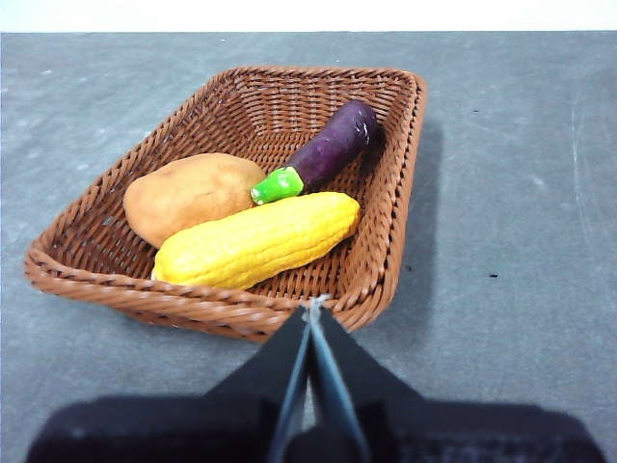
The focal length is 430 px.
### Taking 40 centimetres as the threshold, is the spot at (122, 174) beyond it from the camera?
No

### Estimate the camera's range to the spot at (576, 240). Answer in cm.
Around 29.8 centimetres.

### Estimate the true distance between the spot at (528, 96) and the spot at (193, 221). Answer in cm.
About 39.3 centimetres, straight-line.

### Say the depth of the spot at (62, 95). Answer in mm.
I'd estimate 545 millimetres.

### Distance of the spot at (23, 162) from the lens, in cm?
Maybe 41.9 centimetres.

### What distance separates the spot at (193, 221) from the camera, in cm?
The spot at (193, 221) sits about 25.2 centimetres away.

